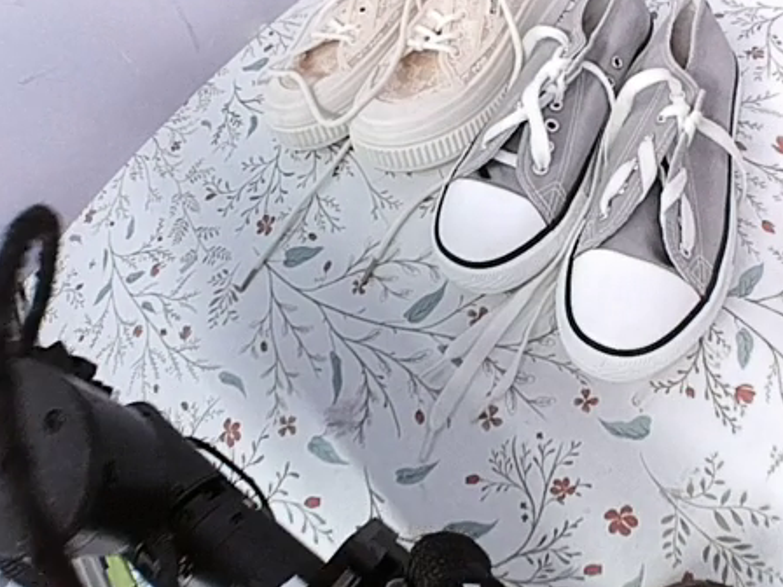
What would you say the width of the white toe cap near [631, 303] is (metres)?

0.060 metres

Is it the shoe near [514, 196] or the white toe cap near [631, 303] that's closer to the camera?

The white toe cap

